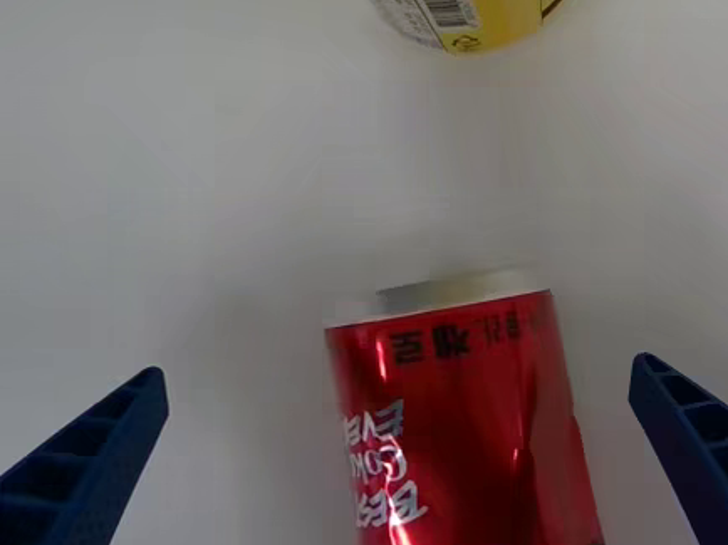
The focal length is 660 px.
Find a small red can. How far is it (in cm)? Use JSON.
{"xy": [470, 490], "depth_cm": 12.2}
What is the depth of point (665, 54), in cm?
17.1
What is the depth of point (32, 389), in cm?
20.9
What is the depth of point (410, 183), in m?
0.185
